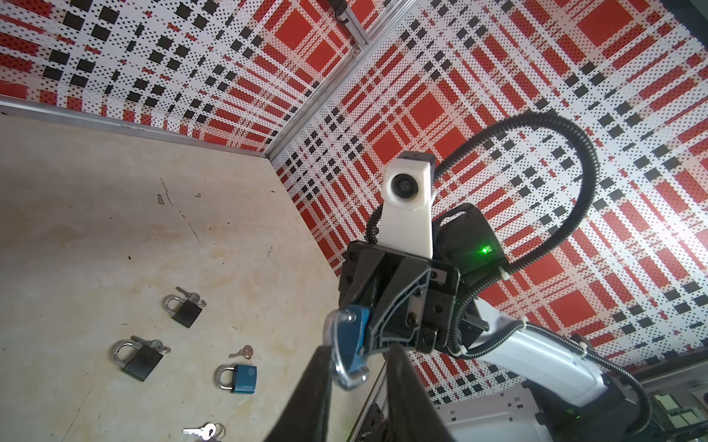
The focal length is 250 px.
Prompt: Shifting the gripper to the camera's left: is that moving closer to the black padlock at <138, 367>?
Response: Yes

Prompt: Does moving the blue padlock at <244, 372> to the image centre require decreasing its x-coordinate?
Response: No

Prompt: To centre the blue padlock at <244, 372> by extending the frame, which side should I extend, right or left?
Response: Left

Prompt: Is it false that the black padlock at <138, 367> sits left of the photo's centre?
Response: No

